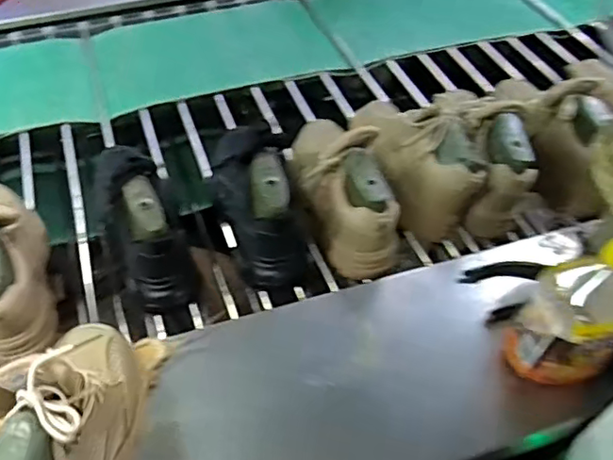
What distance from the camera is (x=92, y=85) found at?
43.67 inches

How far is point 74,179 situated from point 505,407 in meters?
0.740

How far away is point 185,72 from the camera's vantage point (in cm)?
114.8

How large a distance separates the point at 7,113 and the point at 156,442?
0.737 m

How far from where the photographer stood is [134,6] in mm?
1335

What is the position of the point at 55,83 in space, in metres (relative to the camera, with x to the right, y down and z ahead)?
(-0.509, -0.296, 1.119)

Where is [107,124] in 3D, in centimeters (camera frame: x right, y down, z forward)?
(-36.7, -19.3, 103.1)

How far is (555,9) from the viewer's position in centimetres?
154.8

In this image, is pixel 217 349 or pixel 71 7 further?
pixel 71 7

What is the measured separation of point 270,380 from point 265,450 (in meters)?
0.078

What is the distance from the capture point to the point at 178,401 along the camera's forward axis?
2.129 ft

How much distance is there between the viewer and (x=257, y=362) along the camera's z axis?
0.695 metres

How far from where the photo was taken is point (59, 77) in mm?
1133

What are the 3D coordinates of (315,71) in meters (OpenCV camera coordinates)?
(0.014, -0.322, 1.185)

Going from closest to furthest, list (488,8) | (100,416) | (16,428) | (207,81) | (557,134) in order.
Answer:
(16,428), (100,416), (557,134), (207,81), (488,8)

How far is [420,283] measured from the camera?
31.81 inches

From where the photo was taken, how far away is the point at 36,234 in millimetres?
760

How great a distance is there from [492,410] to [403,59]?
80.1cm

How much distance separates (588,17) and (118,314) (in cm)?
132.5

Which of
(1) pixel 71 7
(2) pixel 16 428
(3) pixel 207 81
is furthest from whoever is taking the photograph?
(1) pixel 71 7

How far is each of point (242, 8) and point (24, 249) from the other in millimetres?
863

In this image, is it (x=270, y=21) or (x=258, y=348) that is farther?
(x=270, y=21)

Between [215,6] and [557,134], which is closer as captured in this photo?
[557,134]
